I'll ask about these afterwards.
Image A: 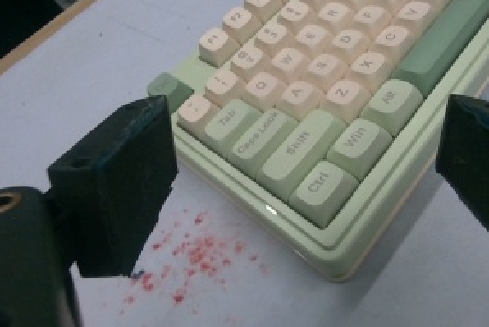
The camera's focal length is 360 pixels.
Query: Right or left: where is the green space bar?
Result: right
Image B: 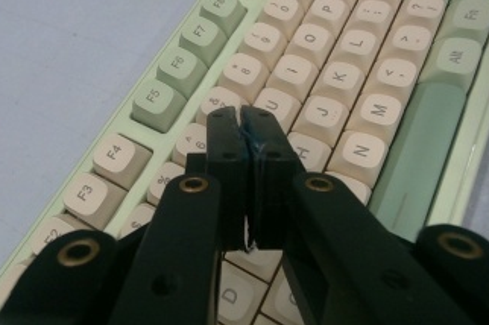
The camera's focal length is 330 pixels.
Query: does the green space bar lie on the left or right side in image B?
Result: right
